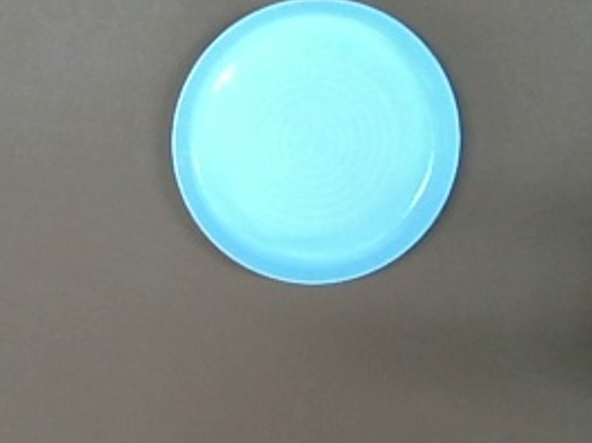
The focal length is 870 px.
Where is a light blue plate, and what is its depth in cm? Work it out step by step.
Position in the image: (317, 112)
Edge pixels: (172, 141), (459, 141)
Span in the image = 459 − 172 = 287 px
Actual span ≈ 18.6 cm
Distance from the camera = focal length × actual span / span in the image = 870 × 18.6 / 287 = 56.4 cm
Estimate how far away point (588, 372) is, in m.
0.587
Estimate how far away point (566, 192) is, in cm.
57.0
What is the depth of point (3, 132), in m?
0.601
